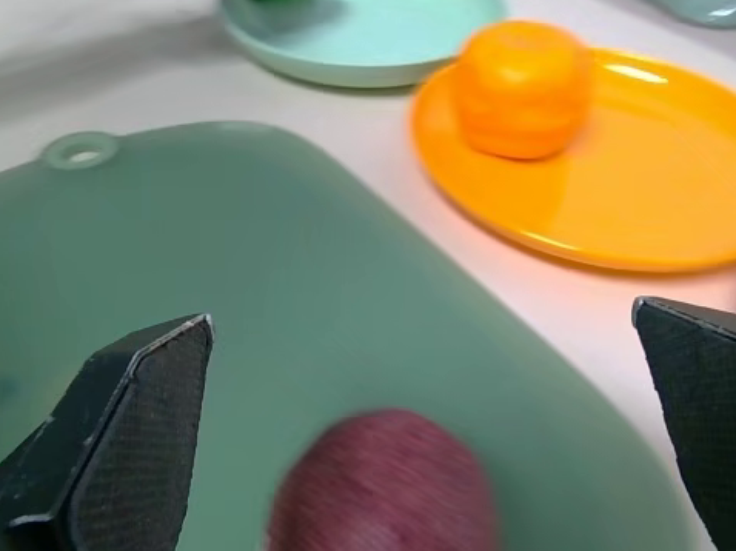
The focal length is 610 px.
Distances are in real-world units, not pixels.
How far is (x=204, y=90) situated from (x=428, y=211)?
0.553ft

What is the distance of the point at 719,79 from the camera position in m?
0.41

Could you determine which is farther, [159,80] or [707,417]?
[159,80]

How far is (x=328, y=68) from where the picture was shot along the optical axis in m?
0.36

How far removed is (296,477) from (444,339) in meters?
0.11

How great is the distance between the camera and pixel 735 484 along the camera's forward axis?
7.4cm

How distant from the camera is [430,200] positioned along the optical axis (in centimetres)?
30.1

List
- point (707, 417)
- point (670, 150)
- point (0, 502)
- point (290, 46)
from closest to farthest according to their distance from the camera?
point (0, 502), point (707, 417), point (670, 150), point (290, 46)

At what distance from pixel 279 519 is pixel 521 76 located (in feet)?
0.79

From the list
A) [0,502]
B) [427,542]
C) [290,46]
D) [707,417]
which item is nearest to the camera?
[0,502]

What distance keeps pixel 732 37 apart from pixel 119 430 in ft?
1.78

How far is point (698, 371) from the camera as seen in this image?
83 millimetres

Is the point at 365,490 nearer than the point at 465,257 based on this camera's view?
Yes

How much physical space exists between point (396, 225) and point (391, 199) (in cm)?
2.1

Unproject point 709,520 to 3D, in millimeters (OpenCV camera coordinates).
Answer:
(46, 33, 80)

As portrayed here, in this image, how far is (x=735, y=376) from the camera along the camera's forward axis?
0.245ft

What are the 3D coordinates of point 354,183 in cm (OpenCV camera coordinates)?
(-0.6, -4.6, 30.5)

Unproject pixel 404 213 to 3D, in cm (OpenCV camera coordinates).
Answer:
(1.7, -3.0, 29.2)

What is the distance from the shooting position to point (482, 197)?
298 millimetres

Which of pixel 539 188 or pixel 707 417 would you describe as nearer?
pixel 707 417

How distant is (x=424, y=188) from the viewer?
0.31 meters

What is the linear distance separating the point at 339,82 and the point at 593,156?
0.15m

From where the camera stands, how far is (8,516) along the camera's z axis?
0.05 meters
